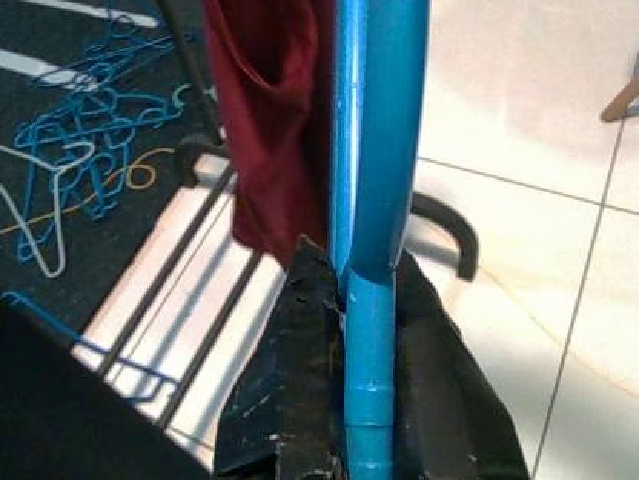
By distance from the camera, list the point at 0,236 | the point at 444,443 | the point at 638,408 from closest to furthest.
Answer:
1. the point at 444,443
2. the point at 638,408
3. the point at 0,236

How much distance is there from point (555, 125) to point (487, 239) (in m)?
0.260

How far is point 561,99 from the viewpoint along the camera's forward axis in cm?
109.7

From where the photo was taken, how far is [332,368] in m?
0.071

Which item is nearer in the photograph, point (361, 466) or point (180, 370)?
point (361, 466)

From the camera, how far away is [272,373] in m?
0.070

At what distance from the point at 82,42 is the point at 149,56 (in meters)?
0.177

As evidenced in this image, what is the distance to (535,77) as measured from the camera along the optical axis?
3.717 ft

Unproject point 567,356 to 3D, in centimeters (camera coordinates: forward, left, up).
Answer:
(85.5, -32.5, -15.1)

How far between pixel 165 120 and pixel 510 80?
63.3 cm

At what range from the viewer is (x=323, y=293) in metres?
0.079

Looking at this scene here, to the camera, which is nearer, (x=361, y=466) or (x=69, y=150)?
(x=361, y=466)

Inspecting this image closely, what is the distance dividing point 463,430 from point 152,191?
1.034m

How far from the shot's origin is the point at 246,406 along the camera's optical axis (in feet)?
0.226

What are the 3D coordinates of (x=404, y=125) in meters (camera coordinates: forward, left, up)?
(0.064, -0.009, 0.012)

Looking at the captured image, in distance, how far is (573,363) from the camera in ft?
2.785

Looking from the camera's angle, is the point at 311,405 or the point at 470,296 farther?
the point at 470,296

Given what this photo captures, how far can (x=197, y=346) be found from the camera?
0.893m

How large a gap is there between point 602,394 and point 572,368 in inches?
1.79

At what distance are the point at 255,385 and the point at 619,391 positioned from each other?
34.03 inches

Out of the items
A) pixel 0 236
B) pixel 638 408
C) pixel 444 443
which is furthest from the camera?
pixel 0 236

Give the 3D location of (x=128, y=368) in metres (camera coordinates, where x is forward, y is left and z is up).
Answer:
(0.882, 0.274, -0.182)

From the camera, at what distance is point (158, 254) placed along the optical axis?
99.2 cm
